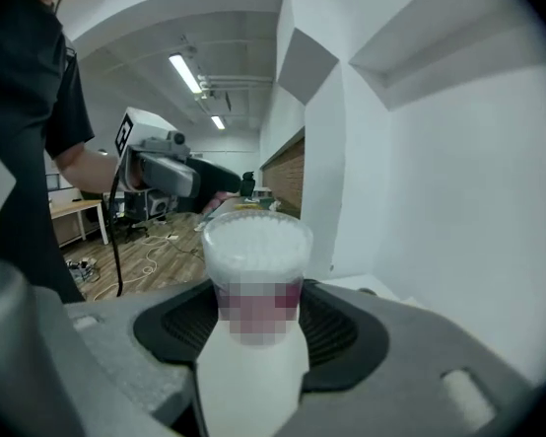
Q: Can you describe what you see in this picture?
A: My gripper is holding a clear plastic cup with a white top part in a white-walled room, while a person in dark clothing stands on the left with another gripper device.
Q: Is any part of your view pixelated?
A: Yes, a patch near the center.
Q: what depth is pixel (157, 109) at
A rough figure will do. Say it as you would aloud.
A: Two hundred seventy-five centimetres.
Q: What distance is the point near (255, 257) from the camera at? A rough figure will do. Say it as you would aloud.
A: Eight centimetres.
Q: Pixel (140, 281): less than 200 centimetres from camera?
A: Yes.
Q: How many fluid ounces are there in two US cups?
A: Two US cups equal 16 US fluid ounces.
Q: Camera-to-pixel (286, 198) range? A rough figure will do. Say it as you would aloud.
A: Two hundred four centimetres.
